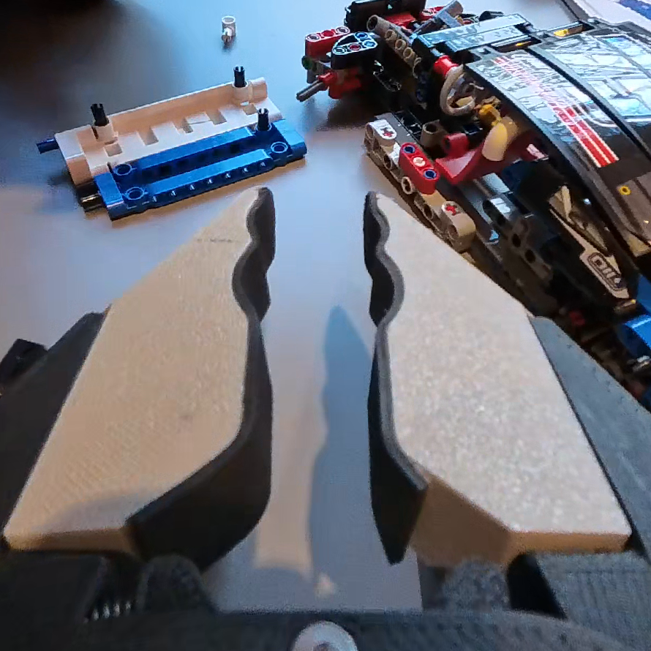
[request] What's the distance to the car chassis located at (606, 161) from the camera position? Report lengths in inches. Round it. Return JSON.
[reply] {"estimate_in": 7}
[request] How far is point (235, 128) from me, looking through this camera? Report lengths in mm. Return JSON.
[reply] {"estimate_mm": 255}
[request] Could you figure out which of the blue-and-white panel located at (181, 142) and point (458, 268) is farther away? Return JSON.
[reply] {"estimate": "blue-and-white panel located at (181, 142)"}
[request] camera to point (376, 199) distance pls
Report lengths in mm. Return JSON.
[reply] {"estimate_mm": 131}
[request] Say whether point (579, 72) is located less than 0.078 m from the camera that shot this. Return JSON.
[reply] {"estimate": false}
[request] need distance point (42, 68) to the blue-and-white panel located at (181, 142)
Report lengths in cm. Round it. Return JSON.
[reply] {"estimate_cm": 10}
